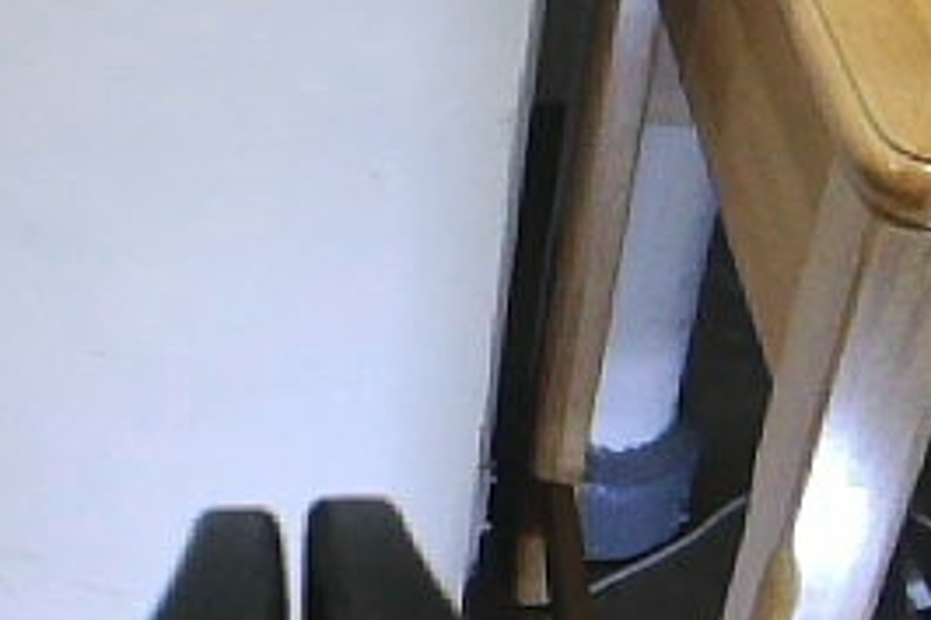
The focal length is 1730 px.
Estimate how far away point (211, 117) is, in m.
0.831
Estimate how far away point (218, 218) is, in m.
0.867
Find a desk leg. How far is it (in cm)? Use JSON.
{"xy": [883, 295], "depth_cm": 53.0}
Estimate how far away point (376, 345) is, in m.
0.914
